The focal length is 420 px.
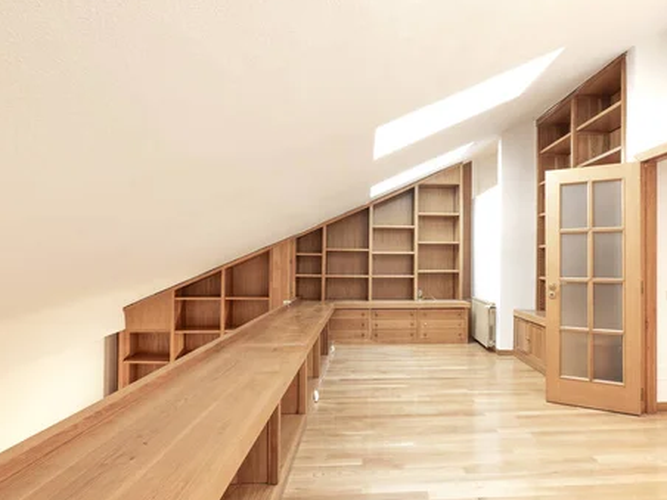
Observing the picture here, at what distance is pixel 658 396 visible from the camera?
125 inches

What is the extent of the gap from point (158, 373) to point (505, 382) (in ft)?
10.9

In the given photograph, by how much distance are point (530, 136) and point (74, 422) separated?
17.0 ft

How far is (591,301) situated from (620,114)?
5.16 ft

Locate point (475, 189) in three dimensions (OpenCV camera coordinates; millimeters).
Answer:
(1998, -848, 6032)

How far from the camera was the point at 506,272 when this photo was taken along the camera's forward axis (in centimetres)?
500

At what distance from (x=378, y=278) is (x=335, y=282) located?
2.03 feet

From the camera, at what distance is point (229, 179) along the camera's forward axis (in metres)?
1.65

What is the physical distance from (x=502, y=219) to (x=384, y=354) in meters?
2.12

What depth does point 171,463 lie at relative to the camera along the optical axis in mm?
993

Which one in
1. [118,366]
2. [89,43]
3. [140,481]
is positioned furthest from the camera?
[118,366]

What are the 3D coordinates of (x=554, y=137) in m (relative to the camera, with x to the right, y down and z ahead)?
(2.47, -1.25, 4.83)

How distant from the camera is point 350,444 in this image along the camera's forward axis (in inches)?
103

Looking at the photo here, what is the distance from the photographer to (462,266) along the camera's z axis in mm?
6014

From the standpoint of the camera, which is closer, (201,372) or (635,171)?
(201,372)

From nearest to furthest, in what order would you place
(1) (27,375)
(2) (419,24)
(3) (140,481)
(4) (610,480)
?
(3) (140,481), (2) (419,24), (4) (610,480), (1) (27,375)

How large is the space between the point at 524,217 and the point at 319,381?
3062 mm

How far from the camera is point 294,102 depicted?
1.30 metres

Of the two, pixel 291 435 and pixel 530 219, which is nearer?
pixel 291 435

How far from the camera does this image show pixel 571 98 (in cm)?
401

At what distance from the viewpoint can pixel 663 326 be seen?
3.18 meters

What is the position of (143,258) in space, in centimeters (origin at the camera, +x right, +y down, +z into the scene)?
(-96, 5, 213)

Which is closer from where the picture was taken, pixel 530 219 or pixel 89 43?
pixel 89 43
